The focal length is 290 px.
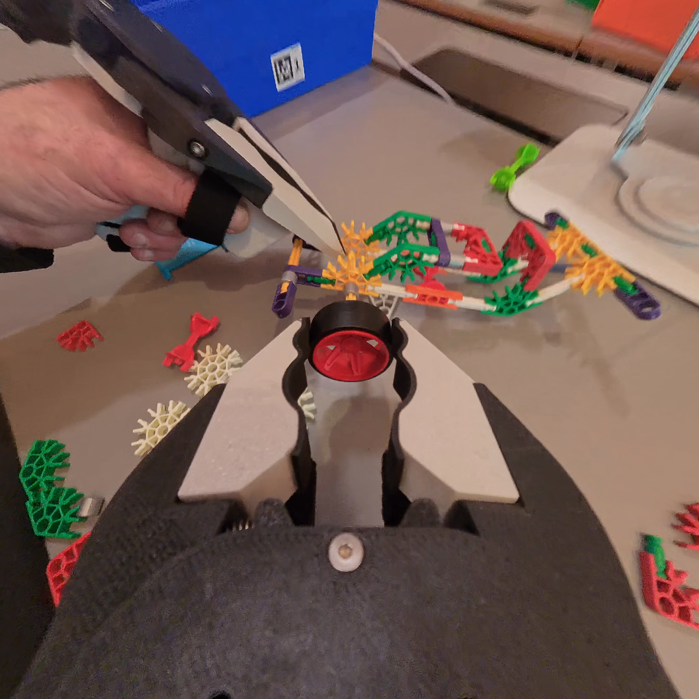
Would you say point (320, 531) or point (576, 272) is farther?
point (576, 272)

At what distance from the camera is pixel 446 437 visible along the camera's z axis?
0.246ft

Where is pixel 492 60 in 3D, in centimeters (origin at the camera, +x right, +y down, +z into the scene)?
(18.7, -37.8, 38.3)

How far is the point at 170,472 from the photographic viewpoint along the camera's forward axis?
0.216 feet

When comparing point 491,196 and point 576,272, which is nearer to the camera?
point 576,272

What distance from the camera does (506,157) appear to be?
291 mm

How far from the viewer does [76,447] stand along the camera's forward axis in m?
0.183

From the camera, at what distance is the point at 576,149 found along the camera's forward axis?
28.6 cm

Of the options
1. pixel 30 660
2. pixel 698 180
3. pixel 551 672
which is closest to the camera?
pixel 551 672

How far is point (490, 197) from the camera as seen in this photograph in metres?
0.267

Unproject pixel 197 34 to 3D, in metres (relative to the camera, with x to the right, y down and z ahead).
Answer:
(-0.136, -0.282, 0.263)

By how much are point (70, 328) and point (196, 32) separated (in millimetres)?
280

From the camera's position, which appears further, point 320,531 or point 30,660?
point 30,660

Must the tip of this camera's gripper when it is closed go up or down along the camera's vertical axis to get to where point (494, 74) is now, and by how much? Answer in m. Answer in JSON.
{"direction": "up", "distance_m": 0.329}

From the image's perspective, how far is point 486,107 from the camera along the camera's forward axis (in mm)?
335

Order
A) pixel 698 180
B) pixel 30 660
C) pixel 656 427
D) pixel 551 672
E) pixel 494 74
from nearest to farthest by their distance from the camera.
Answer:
1. pixel 551 672
2. pixel 30 660
3. pixel 656 427
4. pixel 698 180
5. pixel 494 74

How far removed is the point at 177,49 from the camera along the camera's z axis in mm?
156

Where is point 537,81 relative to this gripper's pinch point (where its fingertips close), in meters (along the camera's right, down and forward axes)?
(0.226, -0.308, 0.201)

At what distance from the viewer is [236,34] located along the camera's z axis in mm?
281

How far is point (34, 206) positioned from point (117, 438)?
13.3 cm

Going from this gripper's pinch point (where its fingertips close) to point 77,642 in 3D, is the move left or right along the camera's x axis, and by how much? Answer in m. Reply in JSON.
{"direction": "left", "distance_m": 0.040}

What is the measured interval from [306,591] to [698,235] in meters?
0.349

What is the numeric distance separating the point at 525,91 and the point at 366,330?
1.360 ft

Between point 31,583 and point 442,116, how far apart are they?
49.4 centimetres

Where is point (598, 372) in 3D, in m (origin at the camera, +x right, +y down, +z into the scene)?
(0.160, 0.015, 0.188)

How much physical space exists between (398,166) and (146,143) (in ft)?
0.737

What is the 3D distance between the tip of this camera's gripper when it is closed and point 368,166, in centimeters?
22.3
